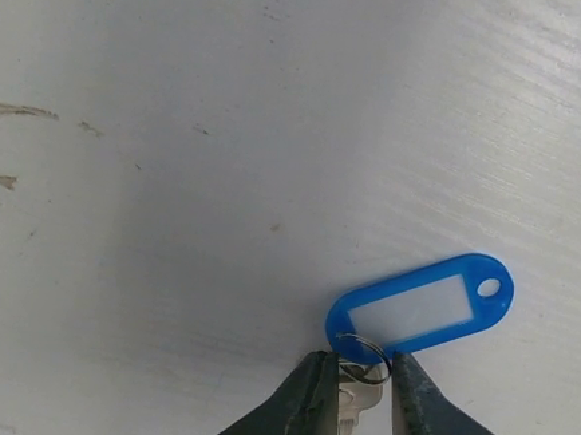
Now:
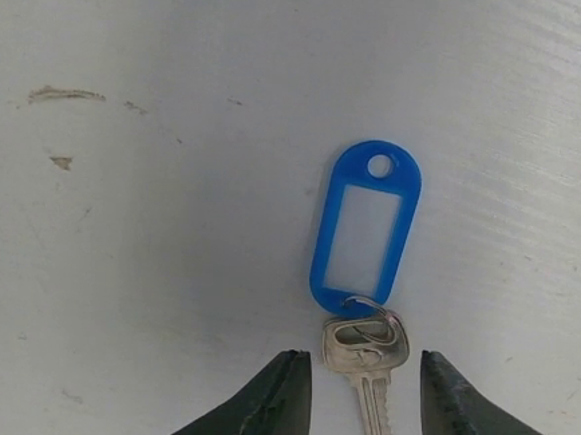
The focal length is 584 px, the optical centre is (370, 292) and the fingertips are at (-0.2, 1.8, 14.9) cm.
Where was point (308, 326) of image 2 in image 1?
[269, 363]
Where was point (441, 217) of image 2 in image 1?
[408, 259]
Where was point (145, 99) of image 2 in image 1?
[102, 121]
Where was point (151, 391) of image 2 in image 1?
[99, 423]
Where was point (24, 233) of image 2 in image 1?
out of view
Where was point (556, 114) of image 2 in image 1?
[532, 164]
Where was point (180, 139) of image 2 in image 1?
[138, 165]
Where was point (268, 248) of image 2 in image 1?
[232, 282]
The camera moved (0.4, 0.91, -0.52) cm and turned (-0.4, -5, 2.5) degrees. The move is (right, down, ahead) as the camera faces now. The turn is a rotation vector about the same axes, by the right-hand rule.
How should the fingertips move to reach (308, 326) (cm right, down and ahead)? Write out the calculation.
In image 1: (269, 363)
Lens distortion: small
Without the rotation = (269, 363) rotated by (0.4, 5, -2.5) degrees = (324, 361)
Disparity in y = 361 - 326 = 35 px
Pixels from centre = 361 - 292 = 69 px
Depth = (focal length * move down - pixels from centre * move ahead) / disparity = (584 * 0.91 - 69 * (-0.52)) / 35 = (531.44 - (-35.88)) / 35 = 567.32 / 35 = 16.2 cm
Right of the camera = (x - centre x) * depth / focal length = (308 - 370) * 16.2 / 584 = -1.7 cm
Down from the camera = (y - centre y) * depth / focal length = (326 - 292) * 16.2 / 584 = 0.9 cm
From the fingertips = (right, down, depth) - fingertips = (-1.7, 0.9, 16.2) - (-0.2, 1.8, 14.9) = (-1.5, -0.9, 1.3) cm
Between the fingers? maybe
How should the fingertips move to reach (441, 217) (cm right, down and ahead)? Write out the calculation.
In image 1: (408, 259)
Lens distortion: small
Without the rotation = (408, 259) rotated by (0.4, 5, -2.5) degrees = (458, 252)
Disparity in y = 252 - 217 = 35 px
Pixels from centre = 252 - 292 = -40 px
Depth = (focal length * move down - pixels from centre * move ahead) / disparity = (584 * 0.91 - (-40) * (-0.52)) / 35 = (531.44 - 20.8) / 35 = 510.64 / 35 = 14.6 cm
Right of the camera = (x - centre x) * depth / focal length = (441 - 370) * 14.6 / 584 = 1.8 cm
Down from the camera = (y - centre y) * depth / focal length = (217 - 292) * 14.6 / 584 = -1.9 cm
From the fingertips = (right, down, depth) - fingertips = (1.8, -1.9, 14.6) - (-0.2, 1.8, 14.9) = (2.0, -3.7, -0.3) cm
Between the fingers? no
